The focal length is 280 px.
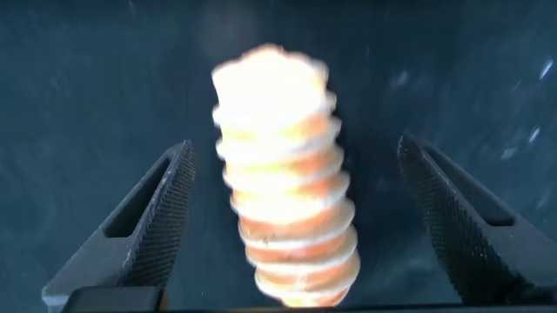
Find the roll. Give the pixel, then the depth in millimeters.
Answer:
(287, 182), 129 millimeters

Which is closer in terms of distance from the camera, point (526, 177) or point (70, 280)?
point (70, 280)

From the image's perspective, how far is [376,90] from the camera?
0.508 ft

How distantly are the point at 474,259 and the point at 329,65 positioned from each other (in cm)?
11.0

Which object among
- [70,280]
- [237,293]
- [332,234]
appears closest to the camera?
[70,280]

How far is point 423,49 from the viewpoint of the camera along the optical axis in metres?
0.149

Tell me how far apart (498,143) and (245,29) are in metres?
0.159

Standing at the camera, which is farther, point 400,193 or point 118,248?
point 400,193

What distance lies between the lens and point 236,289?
0.190 meters

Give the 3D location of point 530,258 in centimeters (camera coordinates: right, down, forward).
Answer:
(6.0, 2.4, 6.5)

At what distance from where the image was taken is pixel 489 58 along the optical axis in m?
0.151

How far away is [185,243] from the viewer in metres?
0.179

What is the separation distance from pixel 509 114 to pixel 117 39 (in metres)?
0.219

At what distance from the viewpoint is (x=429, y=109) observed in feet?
0.520

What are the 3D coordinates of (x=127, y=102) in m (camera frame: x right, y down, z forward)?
(-0.079, -0.029, 0.153)

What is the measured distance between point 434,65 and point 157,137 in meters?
0.158

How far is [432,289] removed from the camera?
19.5 centimetres

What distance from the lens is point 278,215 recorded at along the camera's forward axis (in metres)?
0.134
